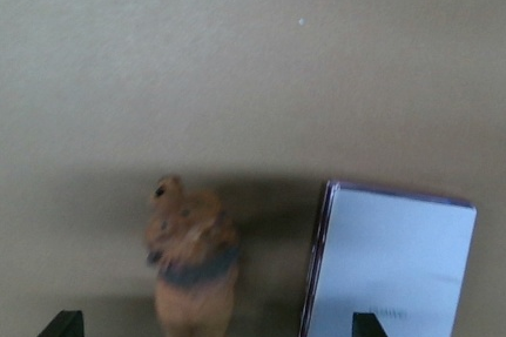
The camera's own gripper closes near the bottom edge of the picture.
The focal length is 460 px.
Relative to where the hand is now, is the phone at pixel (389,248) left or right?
Right
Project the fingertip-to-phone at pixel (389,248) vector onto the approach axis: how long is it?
5.2 cm
